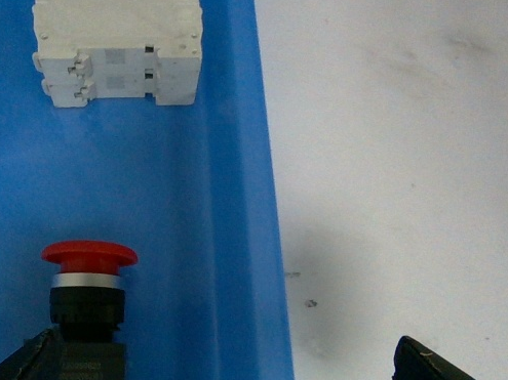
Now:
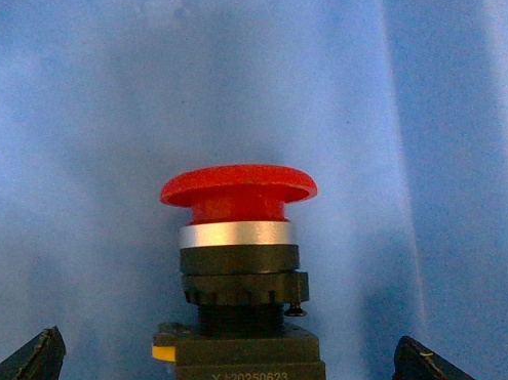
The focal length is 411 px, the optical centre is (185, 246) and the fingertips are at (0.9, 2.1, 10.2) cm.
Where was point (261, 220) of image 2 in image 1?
[100, 273]
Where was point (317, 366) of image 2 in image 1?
[119, 359]
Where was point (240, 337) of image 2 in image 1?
[79, 342]
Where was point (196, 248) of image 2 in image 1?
[60, 287]
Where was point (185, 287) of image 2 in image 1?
[51, 311]
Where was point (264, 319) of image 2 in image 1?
[96, 331]
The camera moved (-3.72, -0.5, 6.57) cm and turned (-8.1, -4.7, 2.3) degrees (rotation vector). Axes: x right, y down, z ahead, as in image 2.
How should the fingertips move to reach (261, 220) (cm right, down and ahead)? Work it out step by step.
Same point in image 1: (100, 273)
Lens distortion: small
With the camera's turn undone = (100, 273) rotated by (8.1, 4.7, -2.3) degrees = (135, 217)
Parallax in x = 135 - 261 = -126 px
Pixels from centre = 135 - 185 = -50 px
Depth = (focal length × move right - pixels from centre × move ahead) / parallax = (411 × (-3.72) - (-50) × 6.57) / (-126) = (-1528.92 - (-328.5)) / (-126) = -1200.42 / (-126) = 9.5 cm
Right of the camera = (x - centre x) × depth / focal length = (261 - 185) × 9.5 / 411 = 1.8 cm
Down from the camera = (y - centre y) × depth / focal length = (220 - 246) × 9.5 / 411 = -0.6 cm
From the fingertips = (right, down, depth) - fingertips = (1.8, -0.6, 9.5) - (0.9, 2.1, 10.2) = (0.9, -2.7, -0.7) cm
Would closing now pinch that exact spot? no
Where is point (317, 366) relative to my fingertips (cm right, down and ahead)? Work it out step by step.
Same point in image 1: (119, 359)
Lens distortion: small
With the camera's turn undone = (119, 359) rotated by (8.1, 4.7, -2.3) degrees = (158, 299)
Parallax in x = 158 - 317 = -159 px
Pixels from centre = 158 - 185 = -27 px
Depth = (focal length × move right - pixels from centre × move ahead) / parallax = (411 × (-3.72) - (-27) × 6.57) / (-159) = (-1528.92 - (-177.39)) / (-159) = -1351.53 / (-159) = 8.5 cm
Right of the camera = (x - centre x) × depth / focal length = (317 - 185) × 8.5 / 411 = 2.7 cm
Down from the camera = (y - centre y) × depth / focal length = (366 - 246) × 8.5 / 411 = 2.5 cm
From the fingertips = (right, down, depth) - fingertips = (2.7, 2.5, 8.5) - (0.9, 2.1, 10.2) = (1.8, 0.4, -1.7) cm
Would closing now pinch that exact spot? yes
